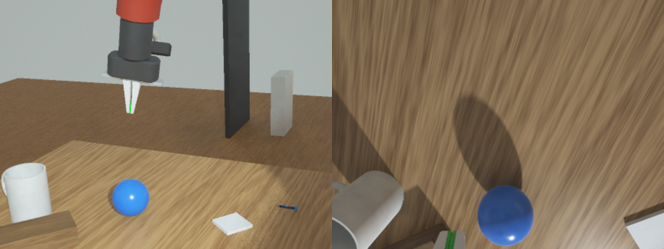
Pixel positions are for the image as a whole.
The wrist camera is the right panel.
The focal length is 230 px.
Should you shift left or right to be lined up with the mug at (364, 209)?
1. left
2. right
1. left
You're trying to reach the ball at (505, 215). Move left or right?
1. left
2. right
2. right
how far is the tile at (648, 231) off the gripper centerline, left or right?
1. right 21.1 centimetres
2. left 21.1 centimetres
1. right 21.1 centimetres
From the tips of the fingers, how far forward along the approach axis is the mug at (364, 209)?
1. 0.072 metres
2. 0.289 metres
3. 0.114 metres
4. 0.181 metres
3. 0.114 metres
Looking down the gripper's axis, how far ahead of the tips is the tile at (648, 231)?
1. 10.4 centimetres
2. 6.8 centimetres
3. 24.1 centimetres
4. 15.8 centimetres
1. 10.4 centimetres
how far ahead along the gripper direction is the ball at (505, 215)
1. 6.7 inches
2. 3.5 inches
2. 3.5 inches
